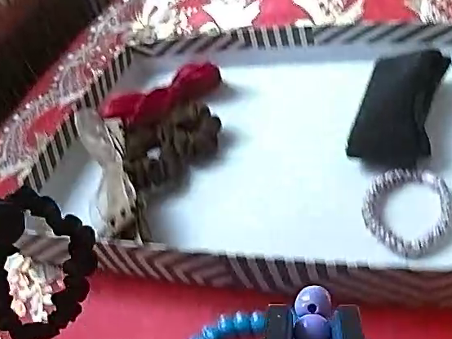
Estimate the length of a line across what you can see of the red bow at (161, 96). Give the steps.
True size ~ 10.0 cm
Opposite edges: (108, 119), (220, 73)
Apparent size = sqrt((220 - 108)**2 + (119 - 73)**2) = 121 px
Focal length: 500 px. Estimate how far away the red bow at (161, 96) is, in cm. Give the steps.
Distance from the camera = focal length * true size / apparent size = 500 * 10.0 / 121 = 41.3 cm
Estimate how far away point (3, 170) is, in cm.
42.3
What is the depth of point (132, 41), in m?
0.540
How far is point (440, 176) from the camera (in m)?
0.305
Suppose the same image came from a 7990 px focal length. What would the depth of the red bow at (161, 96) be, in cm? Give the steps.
Distance from the camera = focal length * true size / apparent size = 7990 * 10.0 / 121 = 660.3 cm
